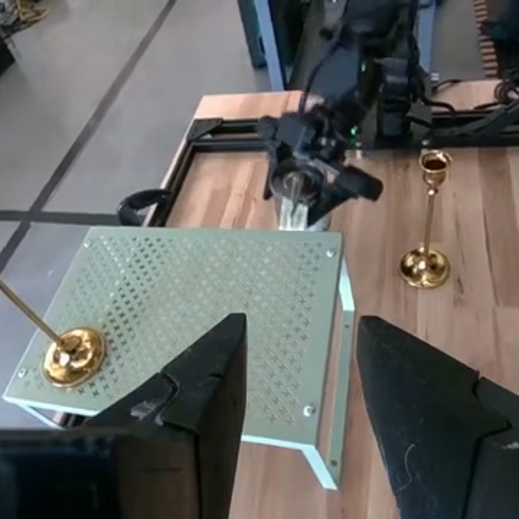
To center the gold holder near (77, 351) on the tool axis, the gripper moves 19 cm left and 19 cm down.
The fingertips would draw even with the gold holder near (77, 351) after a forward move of 31 cm.
